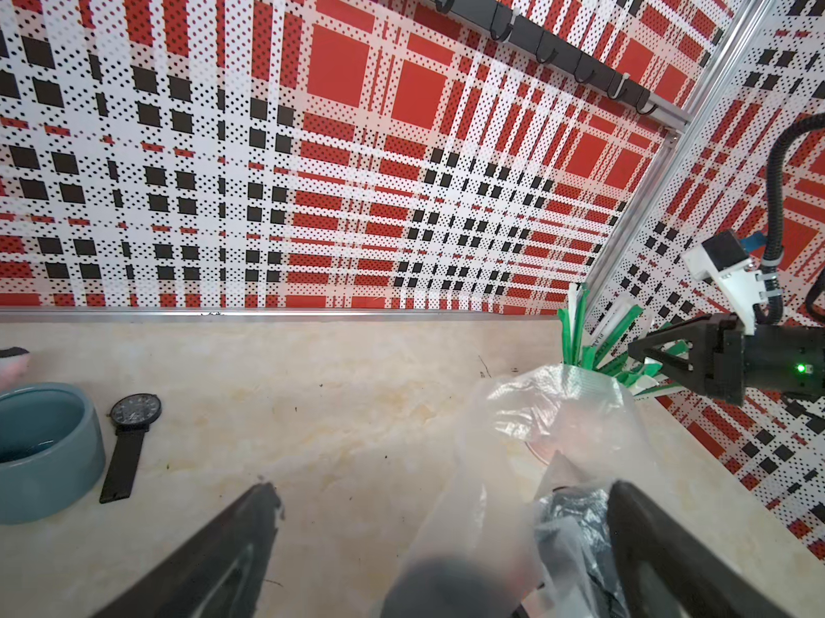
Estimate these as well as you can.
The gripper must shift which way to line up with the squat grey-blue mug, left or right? left
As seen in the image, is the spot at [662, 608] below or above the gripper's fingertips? below
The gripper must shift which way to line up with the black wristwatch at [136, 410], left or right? left
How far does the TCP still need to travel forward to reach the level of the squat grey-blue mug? 6.0 inches
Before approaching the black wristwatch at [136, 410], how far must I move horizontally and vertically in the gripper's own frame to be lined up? left by 12.4 inches, then down by 6.6 inches
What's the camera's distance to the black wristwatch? 14.2 inches
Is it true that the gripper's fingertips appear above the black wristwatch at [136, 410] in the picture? no
